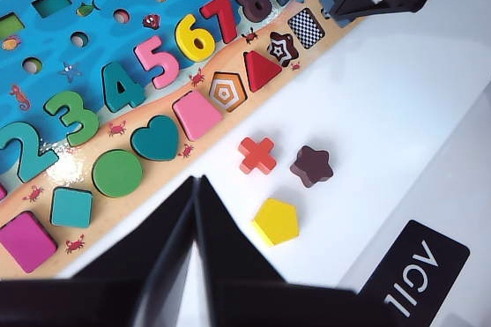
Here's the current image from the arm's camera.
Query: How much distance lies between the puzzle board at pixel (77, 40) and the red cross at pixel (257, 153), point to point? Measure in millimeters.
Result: 164 mm
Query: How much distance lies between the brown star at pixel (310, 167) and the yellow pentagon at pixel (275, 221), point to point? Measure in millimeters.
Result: 56 mm
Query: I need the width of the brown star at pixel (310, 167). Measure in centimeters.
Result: I'd estimate 3.2 cm.
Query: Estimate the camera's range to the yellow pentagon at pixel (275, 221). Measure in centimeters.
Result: 30.0 cm, roughly.
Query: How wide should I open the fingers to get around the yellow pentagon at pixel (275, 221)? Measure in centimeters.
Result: The yellow pentagon at pixel (275, 221): about 3.4 cm.
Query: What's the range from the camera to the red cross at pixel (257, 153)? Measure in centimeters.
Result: That's 32.4 cm.
